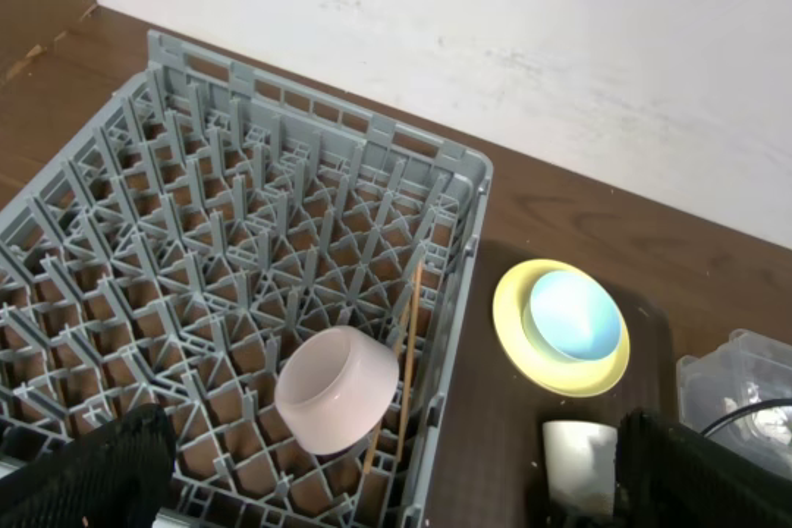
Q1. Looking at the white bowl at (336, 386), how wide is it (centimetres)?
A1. Probably around 10.7 centimetres.

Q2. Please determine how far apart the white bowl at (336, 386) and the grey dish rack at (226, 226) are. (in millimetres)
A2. roughly 280 millimetres

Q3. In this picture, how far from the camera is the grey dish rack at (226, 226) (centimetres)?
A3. 57.7 centimetres.

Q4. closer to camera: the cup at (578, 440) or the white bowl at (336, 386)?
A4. The nearer one is the white bowl.

